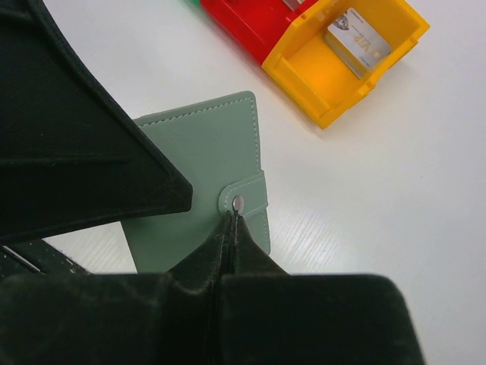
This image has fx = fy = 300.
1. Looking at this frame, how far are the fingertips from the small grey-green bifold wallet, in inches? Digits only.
1.7
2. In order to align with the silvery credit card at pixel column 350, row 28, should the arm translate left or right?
right
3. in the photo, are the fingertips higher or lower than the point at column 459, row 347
higher
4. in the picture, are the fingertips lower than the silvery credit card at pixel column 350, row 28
yes
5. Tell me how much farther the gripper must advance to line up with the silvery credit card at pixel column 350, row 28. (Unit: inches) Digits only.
14.0
